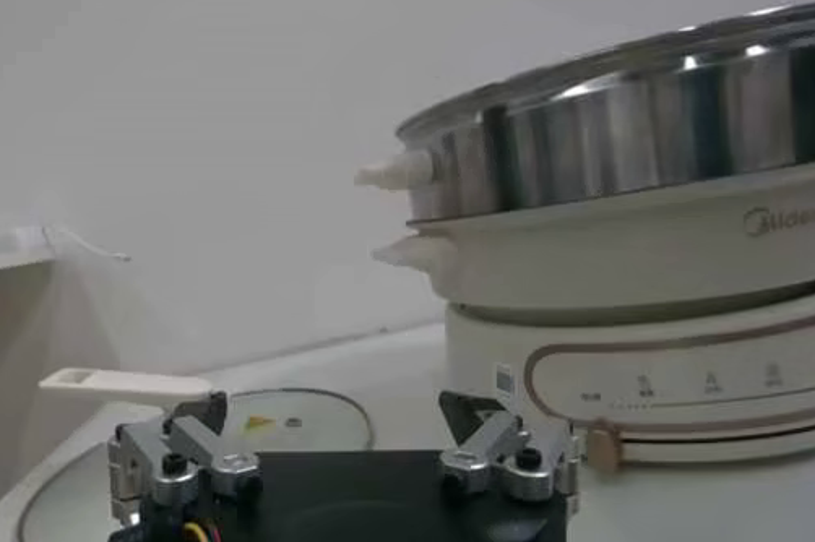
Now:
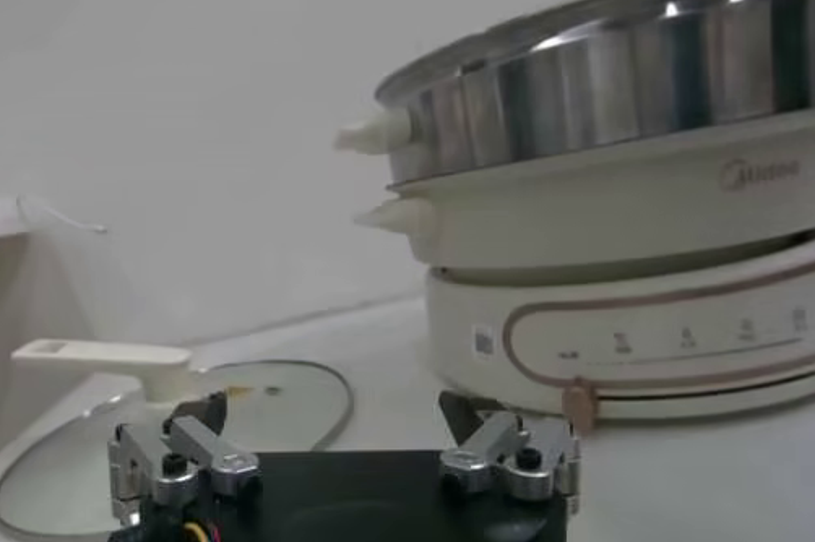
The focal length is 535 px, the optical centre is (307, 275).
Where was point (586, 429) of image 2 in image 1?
[610, 470]
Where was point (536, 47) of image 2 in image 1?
[556, 97]
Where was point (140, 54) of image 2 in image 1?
[164, 87]
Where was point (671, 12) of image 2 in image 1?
[690, 65]
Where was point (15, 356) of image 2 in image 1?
[42, 386]
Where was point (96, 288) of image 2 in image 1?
[118, 314]
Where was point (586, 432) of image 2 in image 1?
[610, 474]
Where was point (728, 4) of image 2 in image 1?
[746, 57]
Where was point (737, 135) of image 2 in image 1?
[758, 184]
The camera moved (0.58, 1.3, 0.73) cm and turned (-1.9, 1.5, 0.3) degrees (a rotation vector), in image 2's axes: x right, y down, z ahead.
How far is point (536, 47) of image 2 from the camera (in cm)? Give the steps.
Match in image 1: (556, 97)
Lens distortion: small
Corrected for the turn = (556, 97) rotated by (1.9, -1.5, -0.3) degrees = (541, 78)
Disparity in y = 78 - 47 = 31 px
Pixels from centre = 78 - 275 = -197 px
Depth = (focal length × move down - pixels from centre × move ahead) / disparity = (535 × 1.3 - (-197) × 0.73) / 31 = (695.5 - (-143.81)) / 31 = 839.31 / 31 = 27.1 cm
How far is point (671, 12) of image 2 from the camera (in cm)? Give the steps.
Match in image 1: (690, 65)
Lens distortion: small
Corrected for the turn = (690, 65) rotated by (1.9, -1.5, -0.3) degrees = (673, 46)
Disparity in y = 46 - 12 = 34 px
Pixels from centre = 46 - 275 = -229 px
Depth = (focal length × move down - pixels from centre × move ahead) / disparity = (535 × 1.3 - (-229) × 0.73) / 34 = (695.5 - (-167.17)) / 34 = 862.67 / 34 = 25.4 cm
